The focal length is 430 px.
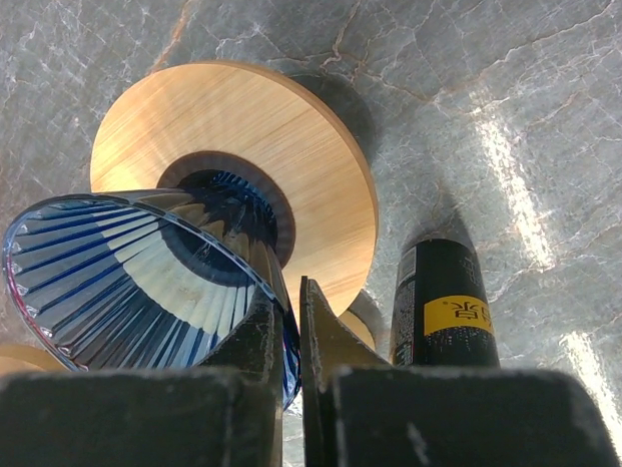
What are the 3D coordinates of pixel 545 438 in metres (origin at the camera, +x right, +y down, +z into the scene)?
(0.017, 0.015, 0.031)

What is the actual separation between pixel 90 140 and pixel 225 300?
23.5 centimetres

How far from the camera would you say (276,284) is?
12.4cm

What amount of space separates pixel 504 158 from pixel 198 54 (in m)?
0.208

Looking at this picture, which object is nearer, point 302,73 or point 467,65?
point 467,65

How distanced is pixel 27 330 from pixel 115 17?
14.83 inches

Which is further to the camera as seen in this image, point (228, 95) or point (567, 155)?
point (567, 155)

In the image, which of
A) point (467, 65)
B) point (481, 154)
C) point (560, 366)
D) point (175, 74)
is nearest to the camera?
point (175, 74)

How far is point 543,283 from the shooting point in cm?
30.0

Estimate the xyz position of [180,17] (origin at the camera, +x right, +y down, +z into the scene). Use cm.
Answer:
(-8.5, -14.0, 27.7)

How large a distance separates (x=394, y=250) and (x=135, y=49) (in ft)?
0.756

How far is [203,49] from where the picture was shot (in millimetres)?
283

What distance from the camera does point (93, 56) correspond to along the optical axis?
0.306m

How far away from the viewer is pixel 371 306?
34.6 centimetres

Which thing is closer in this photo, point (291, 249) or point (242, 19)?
point (291, 249)

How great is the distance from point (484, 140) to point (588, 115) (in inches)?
2.19

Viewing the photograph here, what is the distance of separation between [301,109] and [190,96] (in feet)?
0.128

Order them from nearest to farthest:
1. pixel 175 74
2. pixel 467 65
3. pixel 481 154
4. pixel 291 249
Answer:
pixel 175 74 < pixel 291 249 < pixel 467 65 < pixel 481 154

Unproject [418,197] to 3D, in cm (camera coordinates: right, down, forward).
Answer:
(7.2, -2.4, 29.5)

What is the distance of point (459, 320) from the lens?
223 millimetres

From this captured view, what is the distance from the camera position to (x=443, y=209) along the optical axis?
29.4 cm

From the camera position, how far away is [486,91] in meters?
0.254

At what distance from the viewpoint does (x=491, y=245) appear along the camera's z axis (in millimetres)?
297
